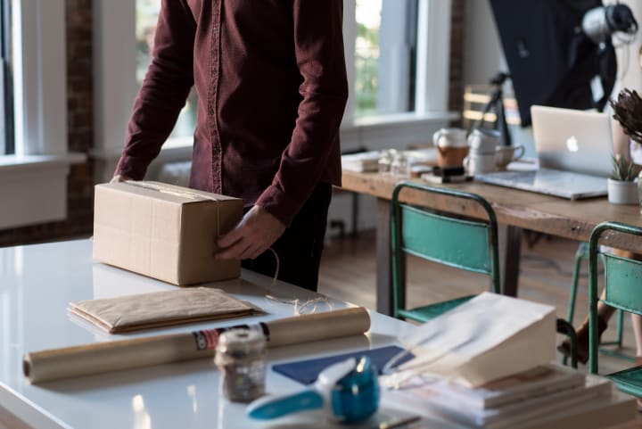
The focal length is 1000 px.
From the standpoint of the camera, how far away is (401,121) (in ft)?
20.0

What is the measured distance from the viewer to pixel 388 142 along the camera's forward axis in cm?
608

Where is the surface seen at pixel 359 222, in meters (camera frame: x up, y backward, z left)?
(-0.05, -6.04, -0.23)

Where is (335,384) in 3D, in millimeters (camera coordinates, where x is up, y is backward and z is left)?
(-205, -1207, -18)

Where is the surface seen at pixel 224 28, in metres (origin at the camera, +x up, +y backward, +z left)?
(0.39, -2.09, 0.20)

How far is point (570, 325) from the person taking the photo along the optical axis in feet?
9.00

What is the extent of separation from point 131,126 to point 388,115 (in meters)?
4.04

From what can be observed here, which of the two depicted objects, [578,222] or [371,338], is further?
[578,222]

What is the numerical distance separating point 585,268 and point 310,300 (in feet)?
12.4

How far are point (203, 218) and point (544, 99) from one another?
3.56m

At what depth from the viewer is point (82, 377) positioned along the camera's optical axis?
141 centimetres

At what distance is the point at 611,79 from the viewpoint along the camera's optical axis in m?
4.88

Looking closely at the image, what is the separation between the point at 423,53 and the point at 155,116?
161 inches

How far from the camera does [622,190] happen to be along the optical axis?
294 cm

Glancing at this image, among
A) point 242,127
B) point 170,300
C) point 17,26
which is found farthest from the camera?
point 17,26

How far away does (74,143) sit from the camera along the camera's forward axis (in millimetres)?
4730

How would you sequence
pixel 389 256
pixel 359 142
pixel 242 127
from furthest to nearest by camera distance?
pixel 359 142 > pixel 389 256 > pixel 242 127

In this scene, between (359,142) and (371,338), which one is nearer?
(371,338)

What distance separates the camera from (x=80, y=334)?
61.8 inches

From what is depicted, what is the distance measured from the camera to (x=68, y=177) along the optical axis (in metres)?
4.72

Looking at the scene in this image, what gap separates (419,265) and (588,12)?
1.54 m

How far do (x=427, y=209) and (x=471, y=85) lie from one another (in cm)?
239
